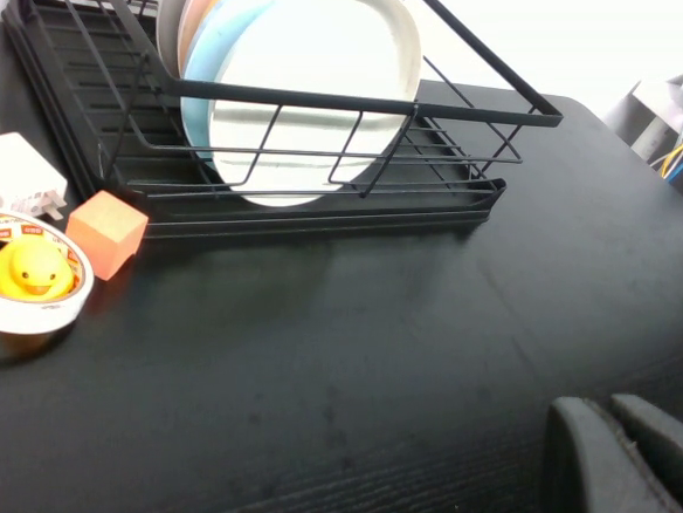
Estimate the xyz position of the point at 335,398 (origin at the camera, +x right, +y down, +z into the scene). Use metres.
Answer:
(-0.004, 0.098, 0.483)

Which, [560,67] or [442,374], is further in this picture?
[560,67]

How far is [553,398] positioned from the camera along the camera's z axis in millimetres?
586

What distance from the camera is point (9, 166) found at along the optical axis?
0.480 metres

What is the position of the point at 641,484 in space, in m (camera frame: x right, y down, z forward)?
(0.035, 0.027, 0.084)

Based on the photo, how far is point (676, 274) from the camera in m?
0.861

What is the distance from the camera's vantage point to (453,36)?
988 mm

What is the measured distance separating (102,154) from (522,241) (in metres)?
0.441

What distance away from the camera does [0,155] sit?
0.484m

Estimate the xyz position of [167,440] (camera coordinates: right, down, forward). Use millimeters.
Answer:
(-101, 107, 406)

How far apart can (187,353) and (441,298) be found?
25.2 cm

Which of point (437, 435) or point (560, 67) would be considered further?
point (560, 67)

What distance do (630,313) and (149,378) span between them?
0.522 m

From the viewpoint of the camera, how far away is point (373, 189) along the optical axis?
0.707m

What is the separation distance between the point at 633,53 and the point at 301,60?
915mm

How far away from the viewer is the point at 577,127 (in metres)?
1.117

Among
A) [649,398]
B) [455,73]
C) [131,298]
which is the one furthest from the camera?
[455,73]

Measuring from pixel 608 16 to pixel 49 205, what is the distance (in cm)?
99.2

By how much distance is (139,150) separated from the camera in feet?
1.912

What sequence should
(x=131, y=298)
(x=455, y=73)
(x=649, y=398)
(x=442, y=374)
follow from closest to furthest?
(x=131, y=298), (x=442, y=374), (x=649, y=398), (x=455, y=73)

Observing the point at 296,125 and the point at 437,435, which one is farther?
the point at 296,125

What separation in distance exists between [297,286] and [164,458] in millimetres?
193

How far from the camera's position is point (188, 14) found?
53.9 centimetres
